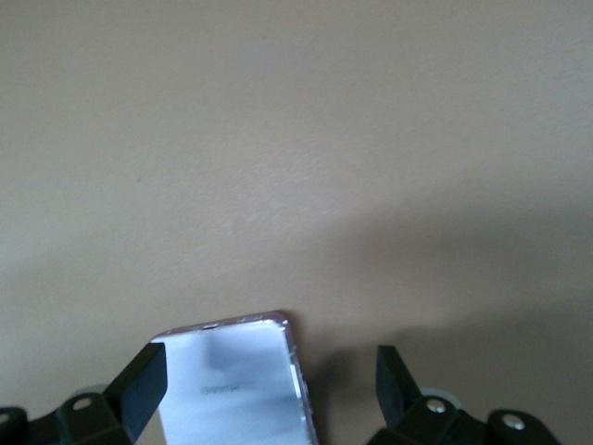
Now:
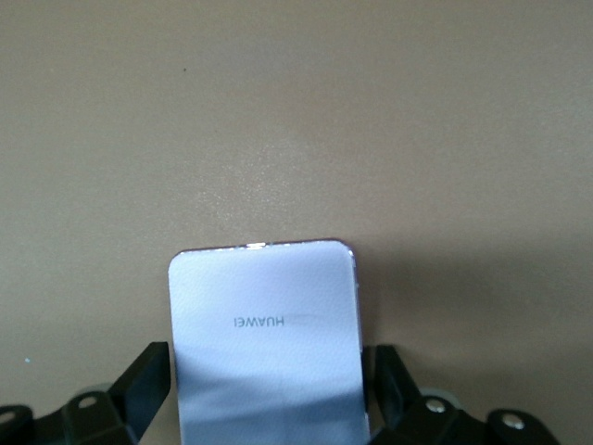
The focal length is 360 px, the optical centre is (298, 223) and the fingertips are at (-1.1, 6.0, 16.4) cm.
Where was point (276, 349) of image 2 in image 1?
[235, 410]
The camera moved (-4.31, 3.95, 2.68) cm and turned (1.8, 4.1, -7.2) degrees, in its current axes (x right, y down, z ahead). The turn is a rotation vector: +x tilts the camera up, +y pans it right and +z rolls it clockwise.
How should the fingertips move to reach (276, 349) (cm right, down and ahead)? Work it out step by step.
Same point in image 1: (235, 410)
Lens distortion: small
Corrected for the turn = (235, 410) rotated by (-1.8, -4.1, 7.2) degrees = (182, 417)
Disparity in x = 182 - 276 = -94 px
Pixels from centre = 182 - 298 = -116 px
Depth = (focal length * move right - pixels from centre * move ahead) / disparity = (360 * (-4.31) - (-116) * 2.68) / (-94) = (-1551.6 - (-310.88)) / (-94) = -1240.72 / (-94) = 13.2 cm
Right of the camera = (x - centre x) * depth / focal length = (276 - 298) * 13.2 / 360 = -0.8 cm
Down from the camera = (y - centre y) * depth / focal length = (349 - 223) * 13.2 / 360 = 4.6 cm
Offset = (right, down, depth) - fingertips = (-0.8, 4.6, 13.2) - (-1.1, 6.0, 16.4) = (0.3, -1.4, -3.2) cm
Is that point where the fingertips would close? maybe
